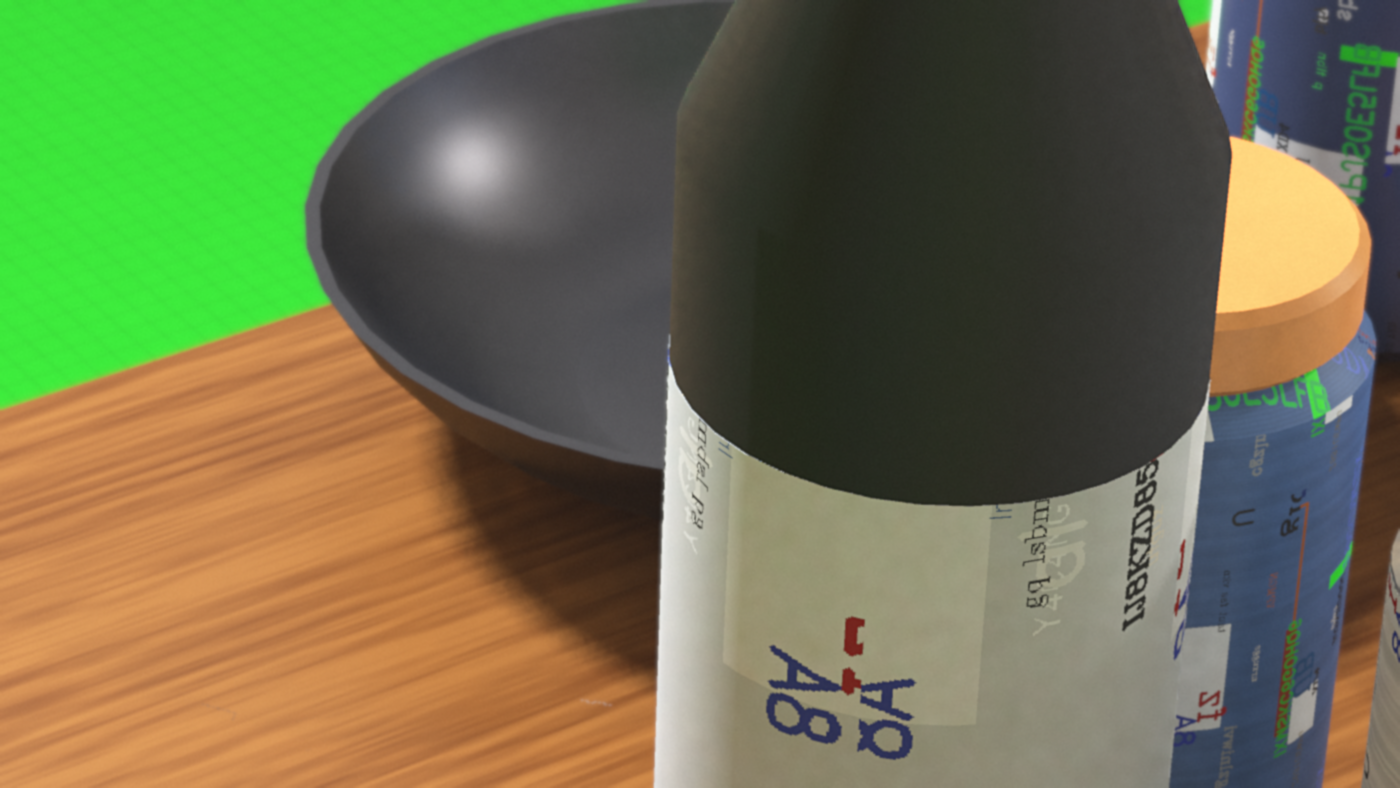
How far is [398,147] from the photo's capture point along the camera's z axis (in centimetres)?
97.4

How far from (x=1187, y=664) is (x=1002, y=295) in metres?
0.14

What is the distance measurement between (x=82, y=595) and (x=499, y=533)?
0.259 ft

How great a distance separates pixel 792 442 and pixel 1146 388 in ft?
0.16

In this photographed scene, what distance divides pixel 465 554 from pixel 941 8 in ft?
0.98

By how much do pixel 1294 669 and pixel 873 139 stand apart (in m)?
0.18

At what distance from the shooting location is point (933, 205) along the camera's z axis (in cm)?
63.9

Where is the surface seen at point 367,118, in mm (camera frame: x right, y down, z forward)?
(-65, -54, 968)

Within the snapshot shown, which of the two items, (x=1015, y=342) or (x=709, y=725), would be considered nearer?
(x=1015, y=342)

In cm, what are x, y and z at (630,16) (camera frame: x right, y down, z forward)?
(-1.4, -7.7, 101.1)

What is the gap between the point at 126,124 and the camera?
105.88 inches

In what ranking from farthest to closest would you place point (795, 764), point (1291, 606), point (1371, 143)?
1. point (1371, 143)
2. point (1291, 606)
3. point (795, 764)

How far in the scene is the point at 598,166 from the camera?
3.291 feet

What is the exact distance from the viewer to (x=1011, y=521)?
26.05 inches

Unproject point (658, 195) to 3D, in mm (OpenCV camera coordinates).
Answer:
(-8, -40, 1004)

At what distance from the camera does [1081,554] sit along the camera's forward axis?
0.67 metres

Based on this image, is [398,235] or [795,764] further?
[398,235]

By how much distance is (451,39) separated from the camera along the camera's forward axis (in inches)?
109.61

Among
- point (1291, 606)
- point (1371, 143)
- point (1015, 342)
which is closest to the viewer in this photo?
point (1015, 342)

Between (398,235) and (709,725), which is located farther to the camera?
(398,235)

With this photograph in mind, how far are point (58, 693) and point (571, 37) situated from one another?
204 mm

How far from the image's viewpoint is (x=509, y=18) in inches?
110.53

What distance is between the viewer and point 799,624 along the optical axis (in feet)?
2.22
